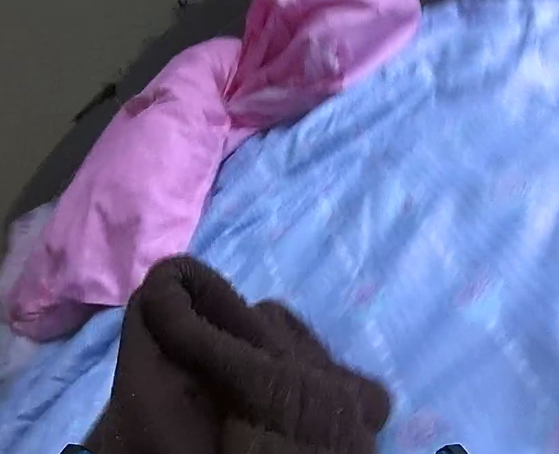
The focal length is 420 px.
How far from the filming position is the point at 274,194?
0.400 meters

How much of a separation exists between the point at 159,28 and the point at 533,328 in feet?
6.315

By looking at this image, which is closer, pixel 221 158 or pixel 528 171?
pixel 528 171

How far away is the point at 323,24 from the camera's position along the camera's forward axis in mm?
464

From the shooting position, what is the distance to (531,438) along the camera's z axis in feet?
0.355

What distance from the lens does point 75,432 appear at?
1.090 feet

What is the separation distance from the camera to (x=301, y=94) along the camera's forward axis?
507mm

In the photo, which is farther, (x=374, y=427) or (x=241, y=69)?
(x=241, y=69)

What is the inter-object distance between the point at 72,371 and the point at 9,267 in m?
0.757

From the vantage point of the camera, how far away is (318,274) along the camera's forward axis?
26.0 cm

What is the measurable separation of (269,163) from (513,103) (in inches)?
10.17

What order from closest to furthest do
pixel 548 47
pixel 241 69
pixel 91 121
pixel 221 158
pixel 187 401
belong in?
1. pixel 187 401
2. pixel 548 47
3. pixel 221 158
4. pixel 241 69
5. pixel 91 121

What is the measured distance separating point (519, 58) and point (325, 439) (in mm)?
320

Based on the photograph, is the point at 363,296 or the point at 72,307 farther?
the point at 72,307

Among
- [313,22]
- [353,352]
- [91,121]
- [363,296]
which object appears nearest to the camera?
[353,352]

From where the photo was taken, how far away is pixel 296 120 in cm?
53.6

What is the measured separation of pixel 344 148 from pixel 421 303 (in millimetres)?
212

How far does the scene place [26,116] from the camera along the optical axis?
175.2 cm

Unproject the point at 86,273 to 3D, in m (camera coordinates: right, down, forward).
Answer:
(-0.221, 0.046, 0.446)

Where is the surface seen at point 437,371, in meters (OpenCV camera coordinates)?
(0.065, 0.056, 0.155)

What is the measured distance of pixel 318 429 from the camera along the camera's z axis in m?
0.129

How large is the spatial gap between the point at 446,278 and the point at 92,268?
1.279ft

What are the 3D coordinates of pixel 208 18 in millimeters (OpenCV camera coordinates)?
(-277, -879, 1576)
